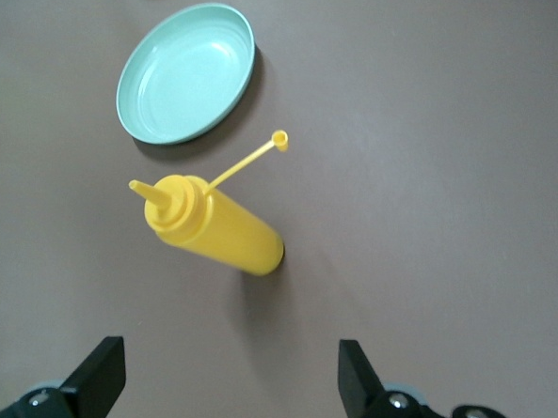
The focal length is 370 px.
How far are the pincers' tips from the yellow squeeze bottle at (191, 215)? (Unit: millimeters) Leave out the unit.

83

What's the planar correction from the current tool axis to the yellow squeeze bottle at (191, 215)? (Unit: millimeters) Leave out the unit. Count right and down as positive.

-28, -53

